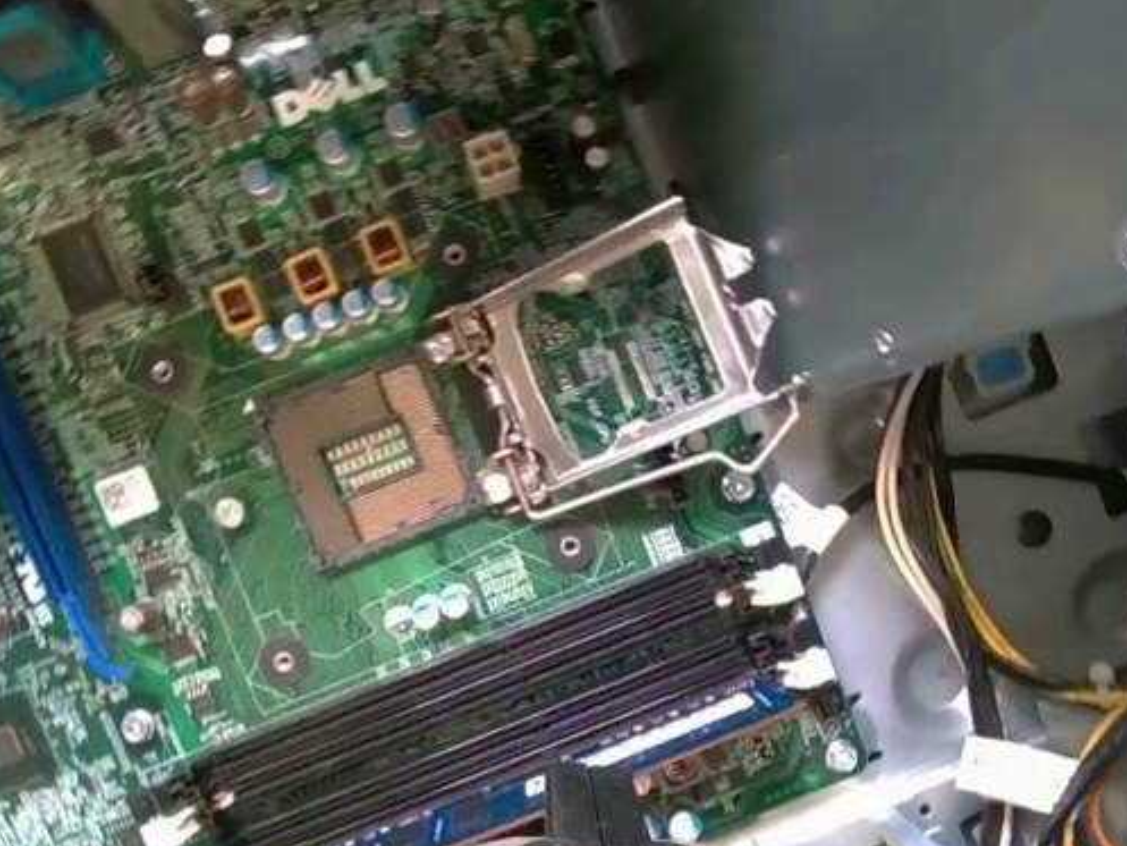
Prompt: will need to grip the bare CPU socket at 363,461, how wide is it
A. 3.9 cm B. 6.6 cm
Response: A. 3.9 cm

Prompt: how far away is the bare CPU socket at 363,461 from the camera in this shot
A. 5.2 cm B. 21.6 cm C. 43.9 cm D. 10.6 cm
Response: B. 21.6 cm

